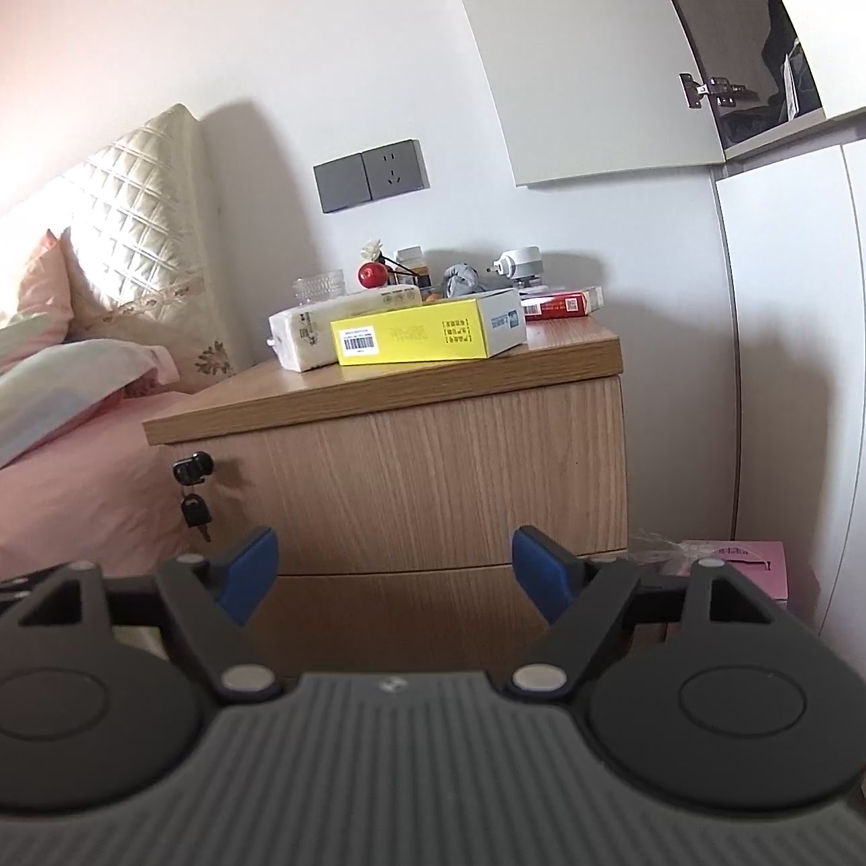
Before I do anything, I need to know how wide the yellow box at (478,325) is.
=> 4.0 centimetres
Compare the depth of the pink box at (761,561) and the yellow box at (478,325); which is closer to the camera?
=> The yellow box
